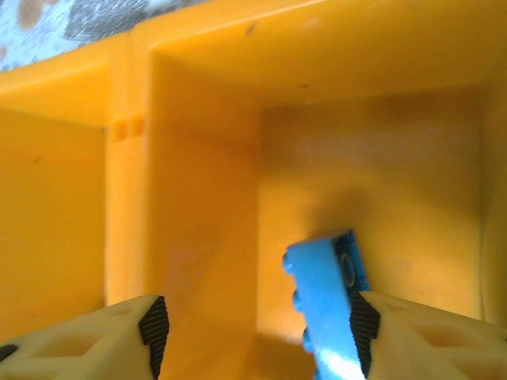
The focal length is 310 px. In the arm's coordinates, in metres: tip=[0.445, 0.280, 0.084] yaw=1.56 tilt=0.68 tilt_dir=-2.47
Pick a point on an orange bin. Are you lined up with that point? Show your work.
Orange bin: at (109, 168)
Going straight down, the gripper lands at: (294, 285)
Gap right in the picture: about -0.049 m
Gap up in the picture: about 0.044 m
Picture right, in the arm's axes = (cos(yaw), sin(yaw)) = (cos(1.56), sin(1.56)) = (0.011, 1.000)
Picture up, in the arm's axes = (-sin(yaw), cos(yaw)) = (-1.000, 0.011)
Move = gap right * picture right + gap up * picture up = -0.049 * (0.011, 1.000) + 0.044 * (-1.000, 0.011) = (-0.045, -0.049) m
Goal = tip + move = (0.445, 0.280) + (-0.045, -0.049) = (0.400, 0.231) m
Length of the move = sqrt((-0.045)^2 + (-0.049)^2) = 0.067 m
Lined up (within 0.02 m)? 0.067 >= 0.02, so no
